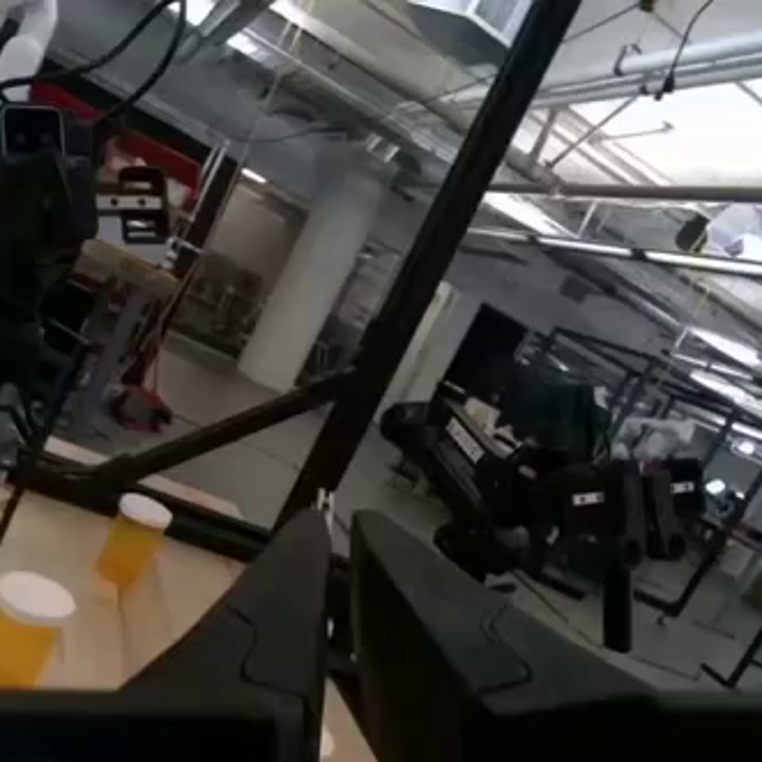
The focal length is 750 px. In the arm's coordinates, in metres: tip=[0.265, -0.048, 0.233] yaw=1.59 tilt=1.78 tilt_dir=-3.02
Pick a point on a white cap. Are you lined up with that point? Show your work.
White cap: at (31, 597)
Spot straight below the gripper: below the picture
Error right in the picture ≈ -0.084 m
Error up in the picture ≈ 0.293 m
Picture right, in the arm's axes = (cos(yaw), sin(yaw)) = (cos(1.59), sin(1.59)) = (-0.019, 1.000)
Picture up, in the arm's axes = (-sin(yaw), cos(yaw)) = (-1.000, -0.019)
Move = error right × picture right + error up × picture up = -0.084 × (-0.019, 1.000) + 0.293 × (-1.000, -0.019) = (-0.291, -0.090) m
Goal = tip + move = (0.265, -0.048) + (-0.291, -0.090) = (-0.026, -0.138) m
Distance to move = √((-0.291)² + (-0.090)²) = 0.305 m
Lined up (within 0.02 m)? 0.305 ≥ 0.02, so no
